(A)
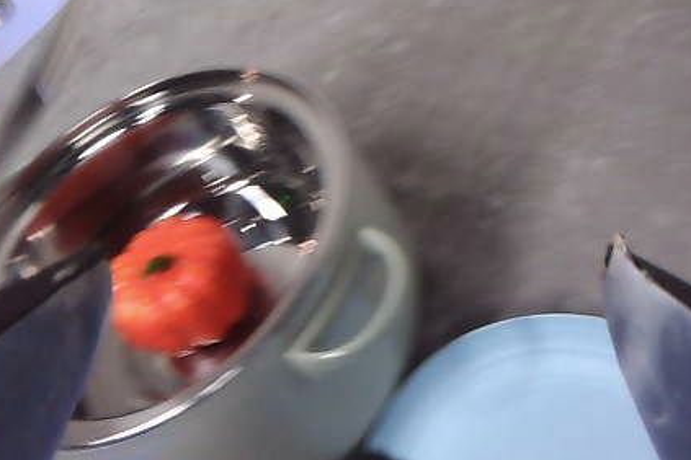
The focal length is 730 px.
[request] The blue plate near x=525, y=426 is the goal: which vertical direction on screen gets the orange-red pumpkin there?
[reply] down
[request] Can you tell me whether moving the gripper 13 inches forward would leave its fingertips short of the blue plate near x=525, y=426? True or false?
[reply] False.
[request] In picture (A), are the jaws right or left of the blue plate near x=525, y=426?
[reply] left
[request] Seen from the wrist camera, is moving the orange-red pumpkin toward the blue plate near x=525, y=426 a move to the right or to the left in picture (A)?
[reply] right
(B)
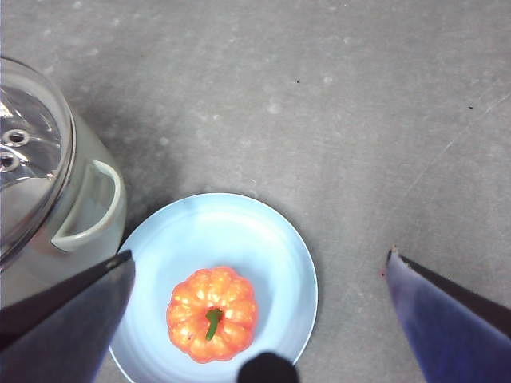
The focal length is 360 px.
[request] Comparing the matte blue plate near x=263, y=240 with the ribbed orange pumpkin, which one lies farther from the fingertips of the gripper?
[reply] matte blue plate
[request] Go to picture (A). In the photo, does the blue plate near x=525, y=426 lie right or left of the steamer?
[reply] right
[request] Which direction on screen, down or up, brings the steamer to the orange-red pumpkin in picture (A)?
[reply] up
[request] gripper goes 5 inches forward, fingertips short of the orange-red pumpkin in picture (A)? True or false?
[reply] True.
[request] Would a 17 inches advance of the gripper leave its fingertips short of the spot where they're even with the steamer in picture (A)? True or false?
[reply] False.
